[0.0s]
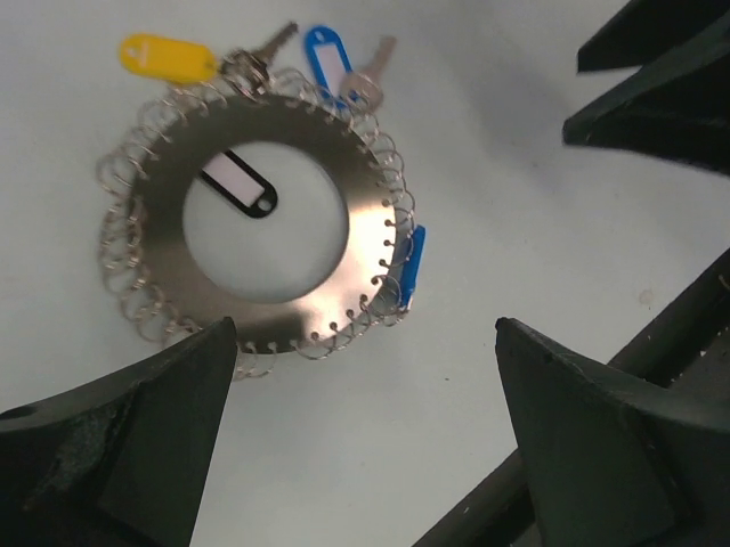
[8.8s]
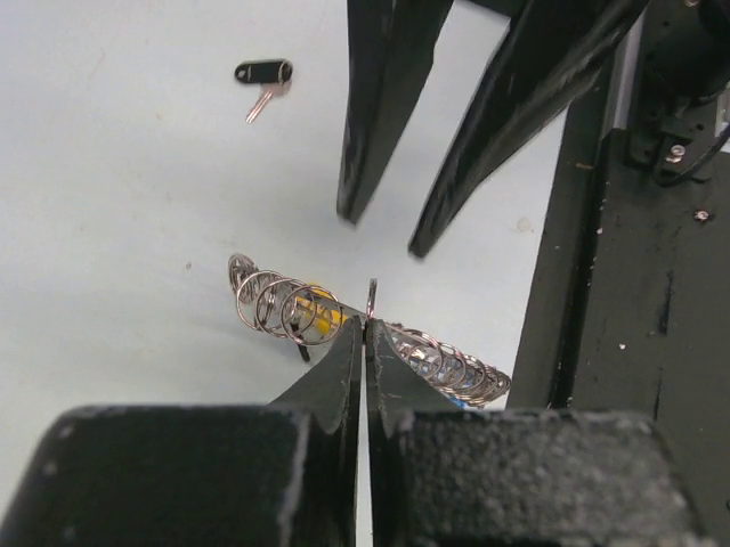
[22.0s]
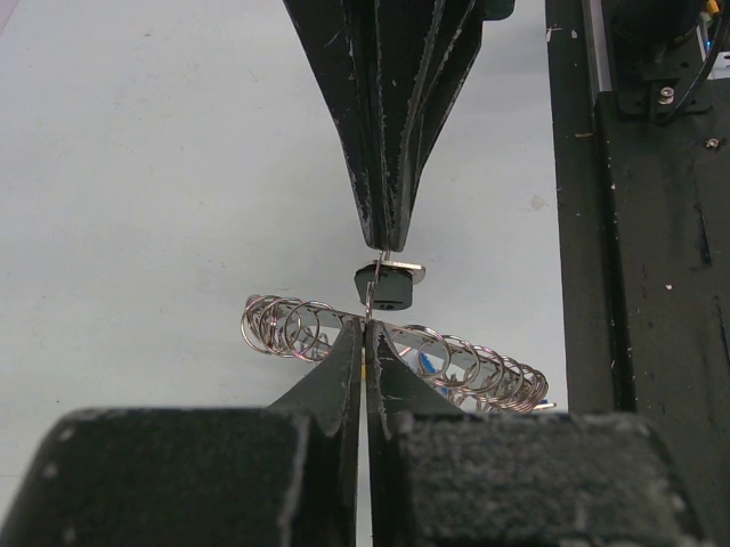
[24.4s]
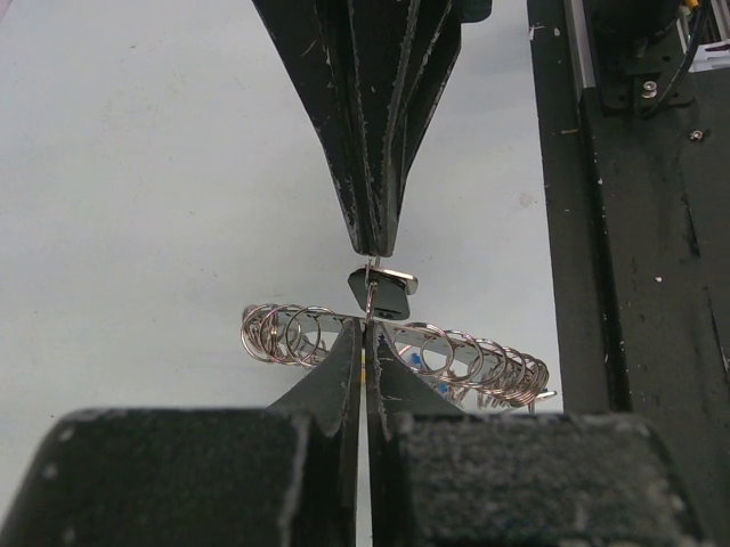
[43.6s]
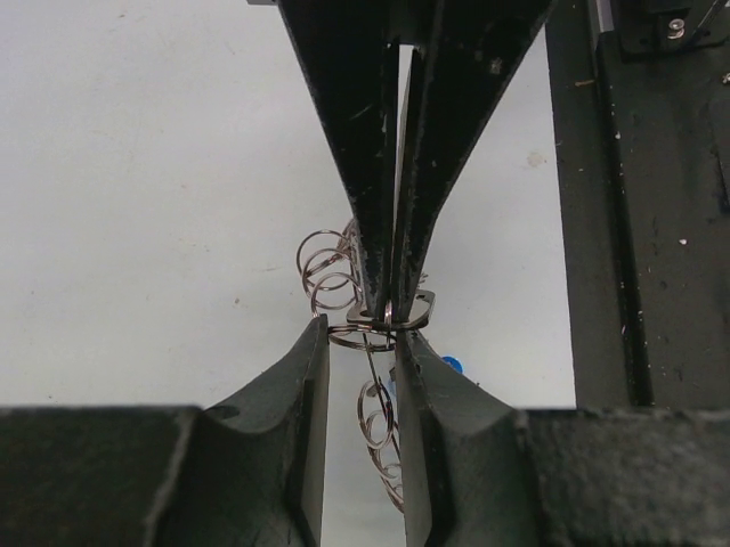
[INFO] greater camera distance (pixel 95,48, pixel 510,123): pixel 95,48
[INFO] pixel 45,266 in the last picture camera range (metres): 0.412
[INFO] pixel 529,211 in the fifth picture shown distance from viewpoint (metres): 0.323
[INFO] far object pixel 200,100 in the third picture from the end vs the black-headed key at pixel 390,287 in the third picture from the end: pixel 200,100 in the third picture from the end
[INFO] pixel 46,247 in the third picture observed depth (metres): 0.444
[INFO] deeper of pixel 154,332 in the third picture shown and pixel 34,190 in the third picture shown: pixel 34,190 in the third picture shown
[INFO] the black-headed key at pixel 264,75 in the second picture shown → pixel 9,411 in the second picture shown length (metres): 0.308
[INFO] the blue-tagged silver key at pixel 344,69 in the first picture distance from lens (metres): 0.258
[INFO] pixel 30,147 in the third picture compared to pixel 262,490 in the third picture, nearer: pixel 262,490 in the third picture
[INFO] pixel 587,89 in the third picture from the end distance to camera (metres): 0.409
